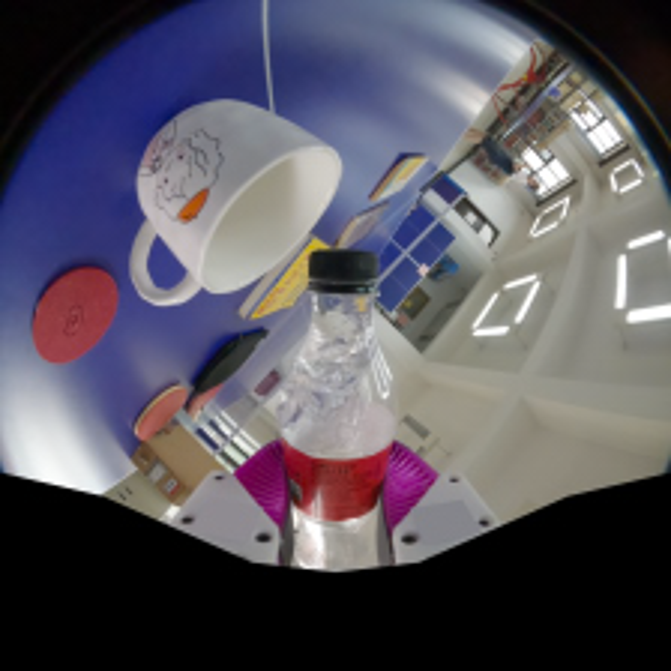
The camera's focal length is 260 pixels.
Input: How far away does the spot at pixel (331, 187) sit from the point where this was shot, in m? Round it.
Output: 0.13 m.
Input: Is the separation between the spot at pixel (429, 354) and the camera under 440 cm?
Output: Nope.
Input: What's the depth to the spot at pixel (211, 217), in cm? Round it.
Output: 8 cm.
